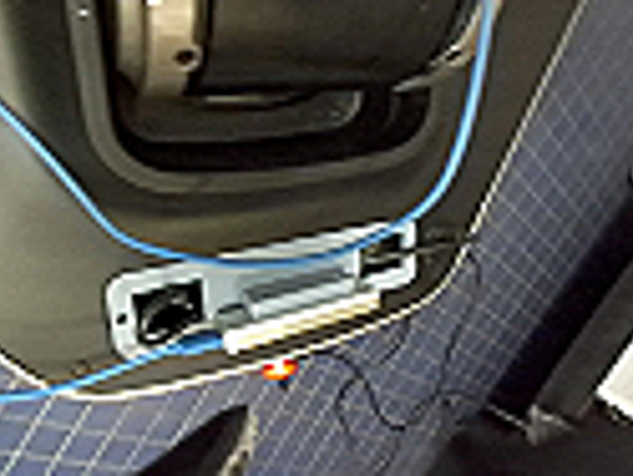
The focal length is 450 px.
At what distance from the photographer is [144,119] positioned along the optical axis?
276 millimetres

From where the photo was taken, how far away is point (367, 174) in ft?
1.021

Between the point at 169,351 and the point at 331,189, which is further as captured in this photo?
the point at 331,189

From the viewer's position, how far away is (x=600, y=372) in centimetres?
86.2

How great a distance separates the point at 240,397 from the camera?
2.410 ft

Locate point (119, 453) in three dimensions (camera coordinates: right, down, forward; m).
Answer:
(-0.291, 0.317, 0.655)

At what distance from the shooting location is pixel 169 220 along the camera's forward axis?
256mm

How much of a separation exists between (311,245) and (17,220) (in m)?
0.165

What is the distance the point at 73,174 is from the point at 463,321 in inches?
34.12

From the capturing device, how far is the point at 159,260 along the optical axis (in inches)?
10.29

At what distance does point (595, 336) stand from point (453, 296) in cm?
29.1

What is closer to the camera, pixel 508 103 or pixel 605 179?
pixel 508 103

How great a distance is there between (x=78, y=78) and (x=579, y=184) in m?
1.052

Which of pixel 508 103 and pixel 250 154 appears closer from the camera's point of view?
pixel 250 154

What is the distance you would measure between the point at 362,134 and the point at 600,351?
0.817 metres

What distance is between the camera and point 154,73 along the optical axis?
0.183m

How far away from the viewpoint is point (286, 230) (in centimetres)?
29.5

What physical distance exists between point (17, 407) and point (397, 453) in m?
0.735

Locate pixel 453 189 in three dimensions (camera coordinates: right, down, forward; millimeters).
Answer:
(106, -37, 353)

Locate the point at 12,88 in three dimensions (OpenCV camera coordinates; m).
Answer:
(-0.139, -0.068, 0.206)

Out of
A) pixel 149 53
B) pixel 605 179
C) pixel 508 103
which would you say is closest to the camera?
pixel 149 53

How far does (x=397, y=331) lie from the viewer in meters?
0.867

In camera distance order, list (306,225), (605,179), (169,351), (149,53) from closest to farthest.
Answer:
(149,53), (169,351), (306,225), (605,179)
